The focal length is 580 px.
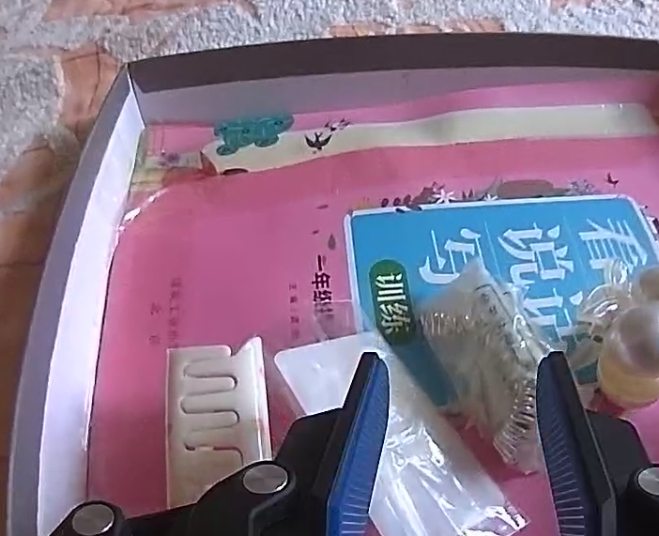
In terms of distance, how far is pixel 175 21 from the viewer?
32.5 centimetres

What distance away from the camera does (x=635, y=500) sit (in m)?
0.07

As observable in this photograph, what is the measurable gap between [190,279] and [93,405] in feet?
0.19

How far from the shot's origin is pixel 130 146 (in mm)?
246

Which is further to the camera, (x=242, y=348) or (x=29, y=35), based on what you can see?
(x=29, y=35)

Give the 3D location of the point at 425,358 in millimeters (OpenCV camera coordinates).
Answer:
(30, 29, 181)

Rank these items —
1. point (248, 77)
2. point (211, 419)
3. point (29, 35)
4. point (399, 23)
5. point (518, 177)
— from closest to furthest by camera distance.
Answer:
point (211, 419)
point (518, 177)
point (248, 77)
point (399, 23)
point (29, 35)

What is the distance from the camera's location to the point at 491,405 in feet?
0.52

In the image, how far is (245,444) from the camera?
134 millimetres

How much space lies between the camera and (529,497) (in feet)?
0.50

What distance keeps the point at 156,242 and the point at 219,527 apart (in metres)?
0.16

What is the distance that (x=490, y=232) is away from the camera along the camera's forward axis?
21.0cm

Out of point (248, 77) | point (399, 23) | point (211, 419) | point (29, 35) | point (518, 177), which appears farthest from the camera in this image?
point (29, 35)

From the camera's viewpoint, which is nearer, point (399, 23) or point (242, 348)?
point (242, 348)

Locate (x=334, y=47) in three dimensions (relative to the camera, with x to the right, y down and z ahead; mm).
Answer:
(0, -98, 247)

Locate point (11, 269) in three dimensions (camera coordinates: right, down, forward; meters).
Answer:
(-0.132, 0.003, 0.212)

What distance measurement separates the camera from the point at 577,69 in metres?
0.25

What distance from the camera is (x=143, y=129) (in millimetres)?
262

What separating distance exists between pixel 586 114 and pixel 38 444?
267mm

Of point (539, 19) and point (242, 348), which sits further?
point (539, 19)

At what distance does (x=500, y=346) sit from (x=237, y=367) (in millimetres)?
74

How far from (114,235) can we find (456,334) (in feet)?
0.46

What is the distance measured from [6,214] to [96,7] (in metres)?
0.20
